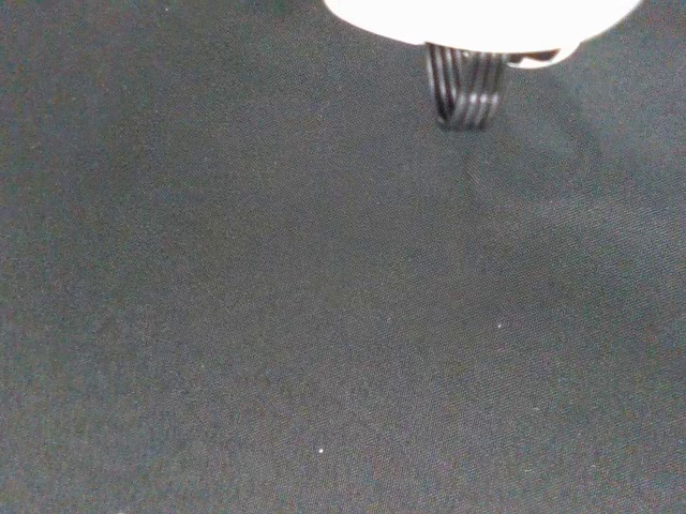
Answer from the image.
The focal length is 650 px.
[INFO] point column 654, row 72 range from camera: 21.1 cm
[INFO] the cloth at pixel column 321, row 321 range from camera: 21.5 cm
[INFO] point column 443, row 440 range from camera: 20.9 cm
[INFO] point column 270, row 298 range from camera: 21.7 cm
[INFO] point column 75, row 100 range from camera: 22.8 cm
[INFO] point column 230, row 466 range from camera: 21.4 cm
